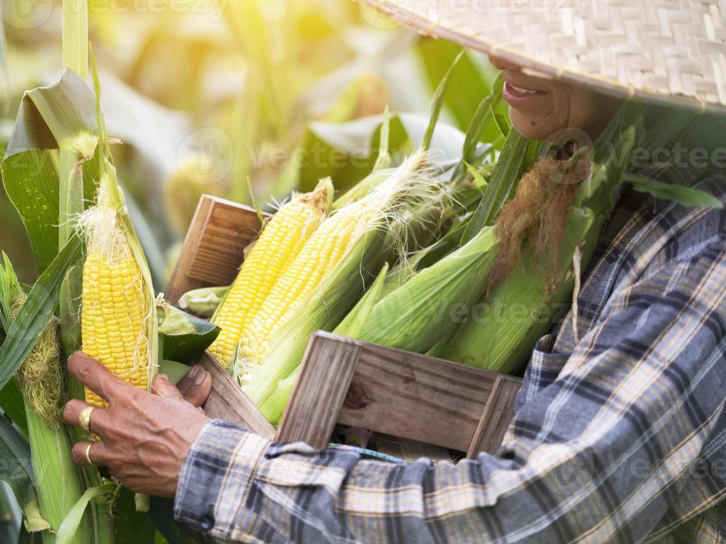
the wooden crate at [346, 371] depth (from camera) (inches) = 30
